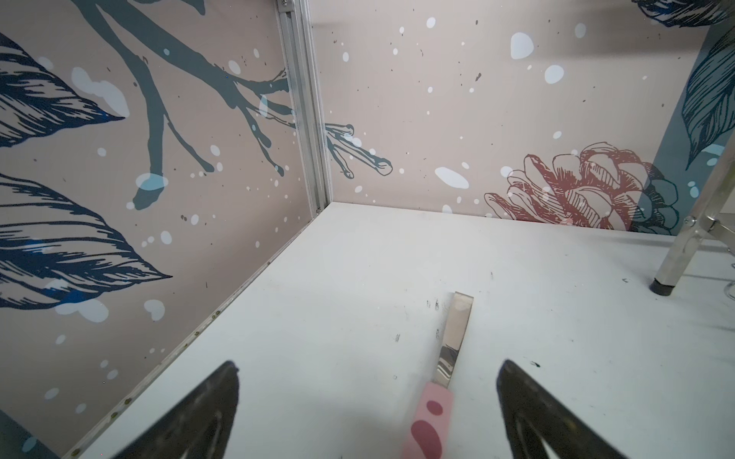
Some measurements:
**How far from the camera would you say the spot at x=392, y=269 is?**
34.6cm

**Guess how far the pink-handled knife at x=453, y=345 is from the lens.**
23.2cm

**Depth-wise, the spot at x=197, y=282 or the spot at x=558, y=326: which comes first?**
The spot at x=558, y=326

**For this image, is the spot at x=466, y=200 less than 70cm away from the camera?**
Yep

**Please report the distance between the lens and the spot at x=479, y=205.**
48.3cm

